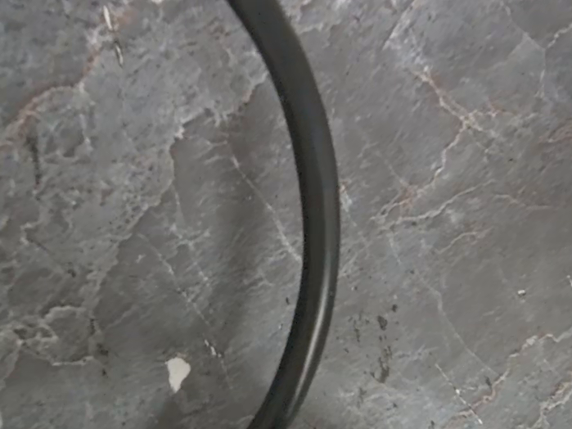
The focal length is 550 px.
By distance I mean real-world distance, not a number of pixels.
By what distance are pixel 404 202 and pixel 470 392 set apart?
45 millimetres

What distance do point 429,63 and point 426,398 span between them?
68mm

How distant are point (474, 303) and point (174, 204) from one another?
0.071 metres

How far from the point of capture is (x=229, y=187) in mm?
106

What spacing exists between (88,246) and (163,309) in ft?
0.057

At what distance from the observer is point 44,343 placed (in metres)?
0.094

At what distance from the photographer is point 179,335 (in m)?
0.103

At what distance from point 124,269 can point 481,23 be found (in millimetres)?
90

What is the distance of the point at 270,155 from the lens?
109mm

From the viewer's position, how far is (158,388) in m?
0.102

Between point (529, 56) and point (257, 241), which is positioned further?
point (529, 56)

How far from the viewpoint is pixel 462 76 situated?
0.407ft

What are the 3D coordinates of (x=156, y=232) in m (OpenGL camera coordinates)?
(-0.024, -0.003, -0.101)

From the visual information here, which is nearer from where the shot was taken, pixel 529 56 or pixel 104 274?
pixel 104 274

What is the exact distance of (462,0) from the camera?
12.3cm

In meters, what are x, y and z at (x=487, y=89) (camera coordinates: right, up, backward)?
(0.044, 0.025, -0.126)

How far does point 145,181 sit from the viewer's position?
3.95 inches

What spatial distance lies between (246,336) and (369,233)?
1.29 inches

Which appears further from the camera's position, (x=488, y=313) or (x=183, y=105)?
(x=488, y=313)

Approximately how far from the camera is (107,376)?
98mm

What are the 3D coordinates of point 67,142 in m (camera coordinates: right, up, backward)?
(-0.039, 0.012, -0.095)
